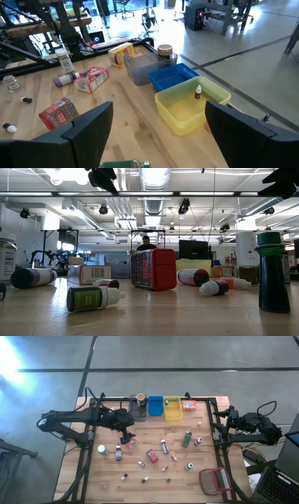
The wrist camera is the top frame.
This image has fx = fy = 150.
Between pixel column 15, row 151 and the tiny white-capped dropper bottle near column 198, row 92, the more distant from the lens is the tiny white-capped dropper bottle near column 198, row 92.
Measured from the camera, pixel column 106, row 36 is 3.2 m away.
The distance from the camera to pixel column 266, row 12 is 3.9 m.
